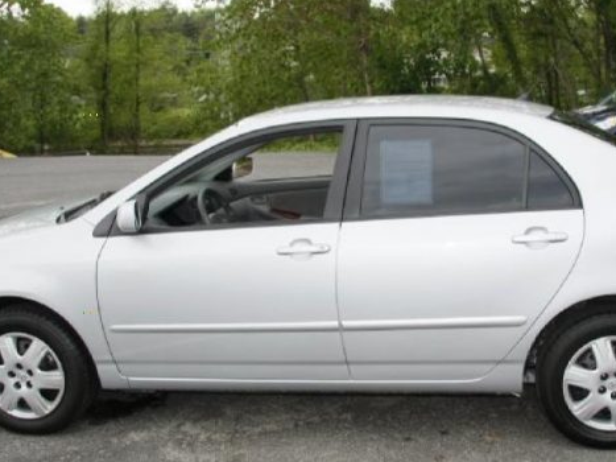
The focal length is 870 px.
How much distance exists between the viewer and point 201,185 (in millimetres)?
4589

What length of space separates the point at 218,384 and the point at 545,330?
157 cm

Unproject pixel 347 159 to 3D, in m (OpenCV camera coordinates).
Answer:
(0.19, -0.33, 4.08)

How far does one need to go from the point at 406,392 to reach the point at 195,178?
4.99ft

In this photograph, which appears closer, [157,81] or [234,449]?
[234,449]

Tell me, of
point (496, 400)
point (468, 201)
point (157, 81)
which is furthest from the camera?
point (157, 81)

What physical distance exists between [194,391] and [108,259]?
78 cm

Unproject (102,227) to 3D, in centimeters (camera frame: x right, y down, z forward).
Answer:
(-98, -1, 422)

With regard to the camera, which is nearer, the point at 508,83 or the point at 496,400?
the point at 496,400

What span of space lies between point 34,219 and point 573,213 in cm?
277

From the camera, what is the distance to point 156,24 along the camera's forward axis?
161ft

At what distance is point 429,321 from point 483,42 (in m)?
24.4

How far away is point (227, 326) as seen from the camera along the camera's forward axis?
4.09 m

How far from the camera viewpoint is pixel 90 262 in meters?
4.19

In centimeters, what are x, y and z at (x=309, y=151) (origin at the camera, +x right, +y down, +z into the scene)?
(3, -143, 1572)

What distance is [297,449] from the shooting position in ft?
13.7

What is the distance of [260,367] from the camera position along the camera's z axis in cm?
413

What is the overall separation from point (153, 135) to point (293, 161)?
39.4 metres

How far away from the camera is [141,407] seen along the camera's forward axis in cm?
476

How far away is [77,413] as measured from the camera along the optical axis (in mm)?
4389

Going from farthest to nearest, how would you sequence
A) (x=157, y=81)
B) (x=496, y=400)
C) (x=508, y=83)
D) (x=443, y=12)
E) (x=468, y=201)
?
(x=157, y=81) → (x=508, y=83) → (x=443, y=12) → (x=496, y=400) → (x=468, y=201)

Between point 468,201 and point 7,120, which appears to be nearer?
point 468,201

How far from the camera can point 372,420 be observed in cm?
447
